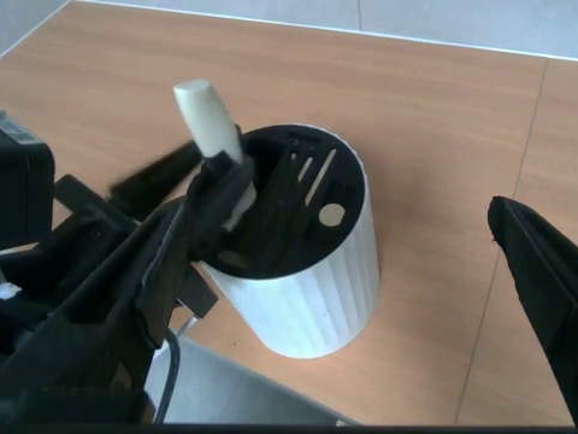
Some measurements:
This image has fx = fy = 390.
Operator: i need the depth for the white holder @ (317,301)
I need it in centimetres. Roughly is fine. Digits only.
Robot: 32
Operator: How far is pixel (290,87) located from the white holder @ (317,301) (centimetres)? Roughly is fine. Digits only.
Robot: 48
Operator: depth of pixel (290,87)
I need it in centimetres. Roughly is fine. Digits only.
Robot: 69
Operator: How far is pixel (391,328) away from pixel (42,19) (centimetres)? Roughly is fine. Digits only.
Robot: 108
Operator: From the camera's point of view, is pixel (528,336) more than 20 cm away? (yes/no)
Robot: Yes.
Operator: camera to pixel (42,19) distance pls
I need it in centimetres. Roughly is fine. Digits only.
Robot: 98
